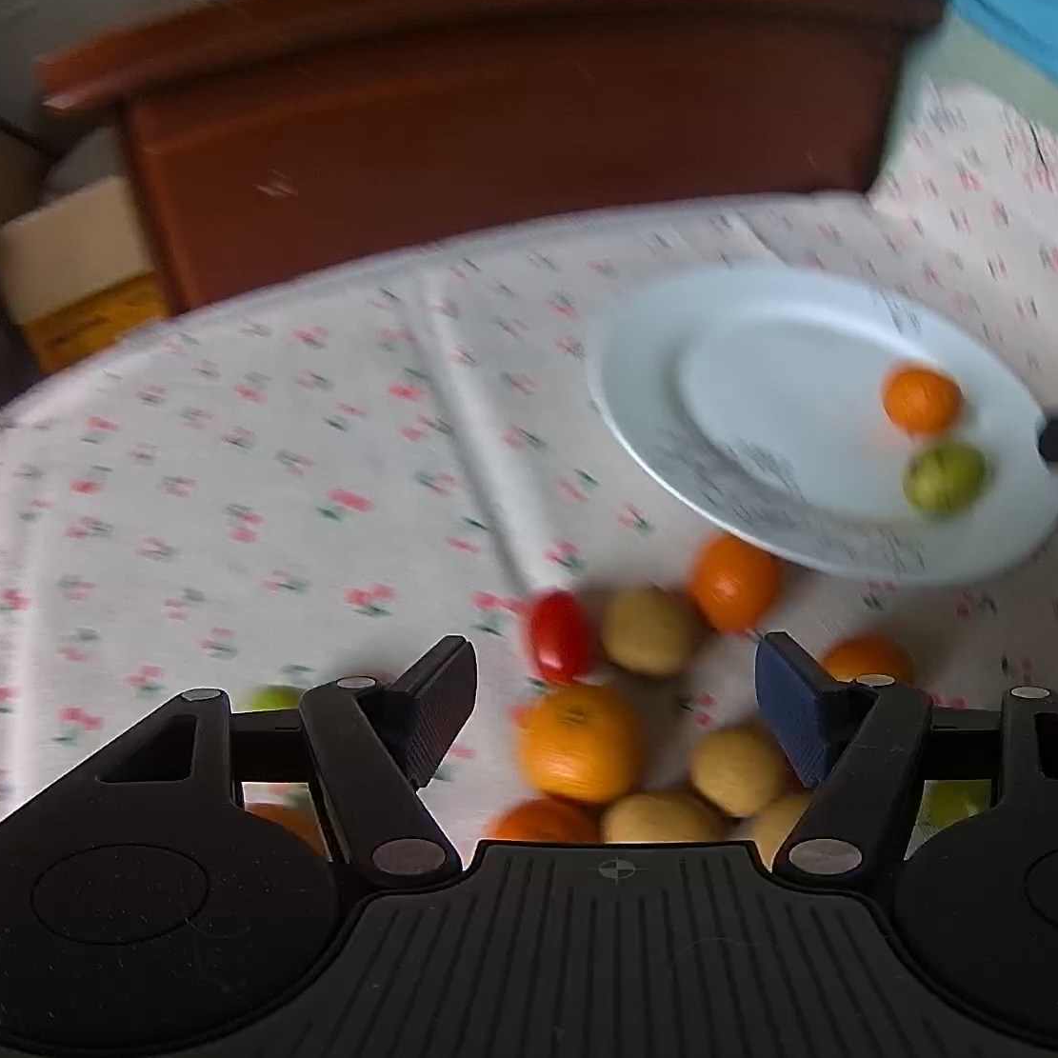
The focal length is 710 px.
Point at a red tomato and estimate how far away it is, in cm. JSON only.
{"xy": [557, 621], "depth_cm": 20.6}
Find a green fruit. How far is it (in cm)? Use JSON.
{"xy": [943, 479], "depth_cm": 24.2}
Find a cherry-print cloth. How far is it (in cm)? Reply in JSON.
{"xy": [324, 475], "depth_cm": 26.1}
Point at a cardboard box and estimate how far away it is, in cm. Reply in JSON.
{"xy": [75, 277], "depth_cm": 35.6}
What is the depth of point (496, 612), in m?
0.225
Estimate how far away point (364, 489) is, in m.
0.257
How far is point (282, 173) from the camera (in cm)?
28.5
